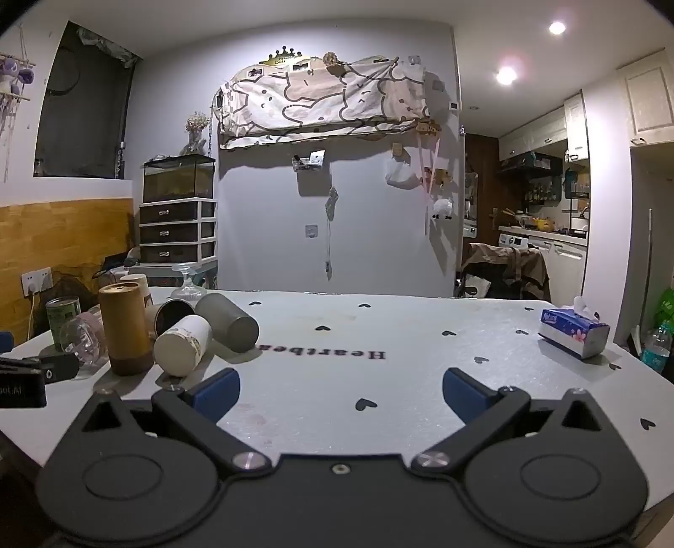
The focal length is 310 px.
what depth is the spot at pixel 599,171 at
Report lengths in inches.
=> 54.7 inches.
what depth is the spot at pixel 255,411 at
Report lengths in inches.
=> 12.7 inches.
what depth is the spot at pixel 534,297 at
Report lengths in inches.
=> 50.9 inches.
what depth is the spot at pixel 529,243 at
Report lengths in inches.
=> 97.6 inches.
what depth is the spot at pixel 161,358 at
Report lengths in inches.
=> 14.3 inches.
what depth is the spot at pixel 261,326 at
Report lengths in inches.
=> 23.2 inches.
